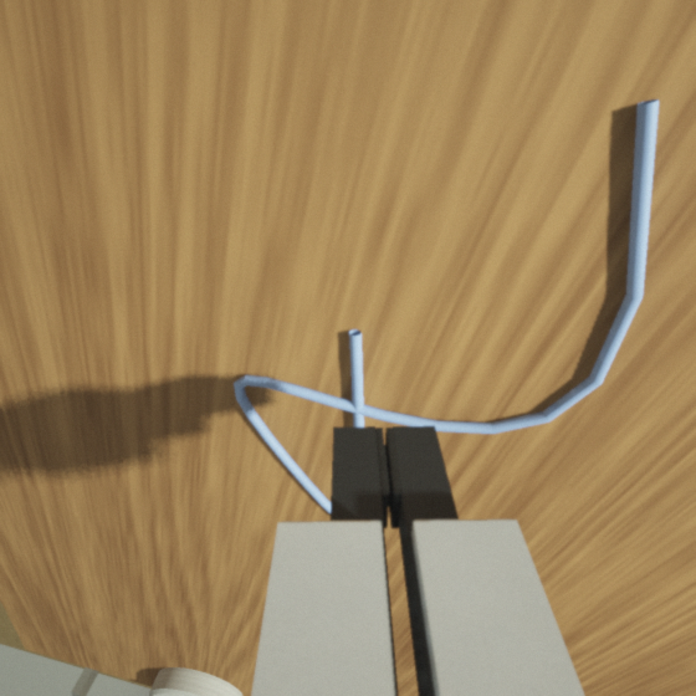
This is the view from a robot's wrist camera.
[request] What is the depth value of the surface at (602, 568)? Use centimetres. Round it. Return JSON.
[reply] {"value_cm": 22}
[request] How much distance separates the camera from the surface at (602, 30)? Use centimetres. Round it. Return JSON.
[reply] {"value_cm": 10}
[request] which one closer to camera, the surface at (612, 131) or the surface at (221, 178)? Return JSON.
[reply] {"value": "surface at (612, 131)"}
